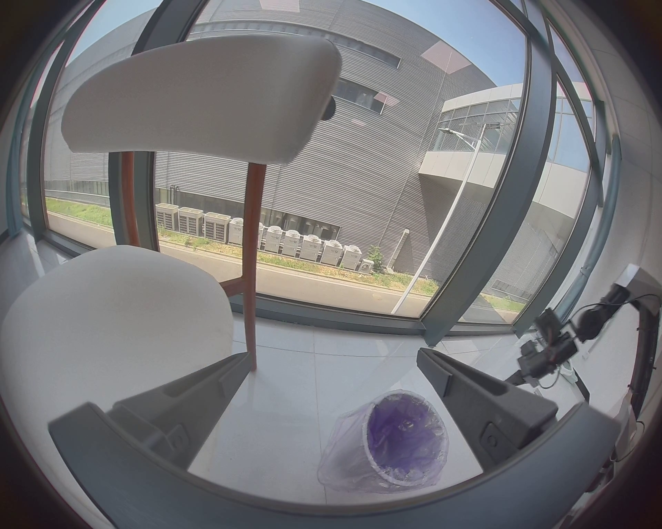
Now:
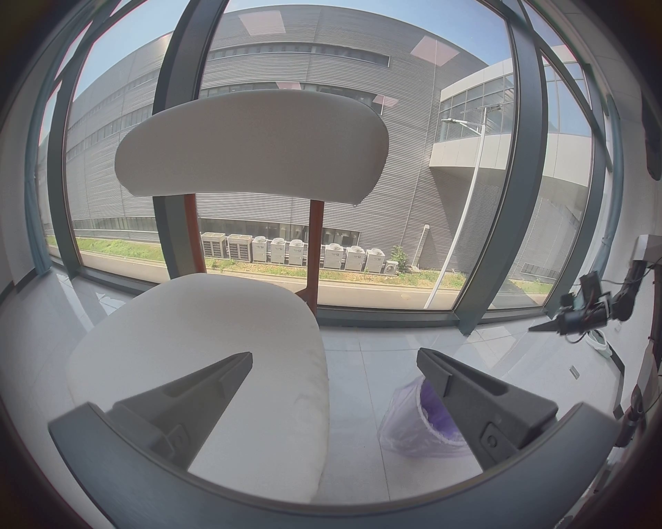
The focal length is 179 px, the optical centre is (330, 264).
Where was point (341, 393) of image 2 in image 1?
[284, 399]
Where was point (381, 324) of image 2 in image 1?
[341, 325]
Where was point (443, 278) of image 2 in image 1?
[415, 284]
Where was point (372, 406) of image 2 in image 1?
[317, 417]
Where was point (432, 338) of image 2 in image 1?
[394, 346]
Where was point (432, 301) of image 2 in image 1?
[401, 306]
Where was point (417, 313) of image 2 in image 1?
[383, 318]
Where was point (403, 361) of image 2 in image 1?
[360, 369]
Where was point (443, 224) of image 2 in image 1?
[423, 231]
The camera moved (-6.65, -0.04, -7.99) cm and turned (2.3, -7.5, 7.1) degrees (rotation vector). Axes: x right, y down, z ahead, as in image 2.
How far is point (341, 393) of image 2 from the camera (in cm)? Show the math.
Match in image 1: (284, 399)
Lens distortion: too large to triangulate
Estimated depth ≈ 53.8 cm
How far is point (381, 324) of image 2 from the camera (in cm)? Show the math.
Match in image 1: (341, 325)
Lens distortion: small
With the camera's turn undone = (341, 325) rotated by (-2.3, 7.5, -7.1) degrees = (373, 331)
Shift in x = 373 − 381 = -8 px, too small to triangulate
Estimated depth ≈ 83.9 cm
